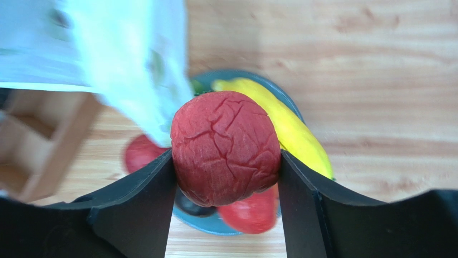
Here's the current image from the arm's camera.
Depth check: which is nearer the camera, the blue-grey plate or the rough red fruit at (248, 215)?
The rough red fruit, by the look of it.
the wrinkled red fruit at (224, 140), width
I'd say 5.8 centimetres.
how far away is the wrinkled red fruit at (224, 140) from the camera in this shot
I'd estimate 11.7 centimetres.
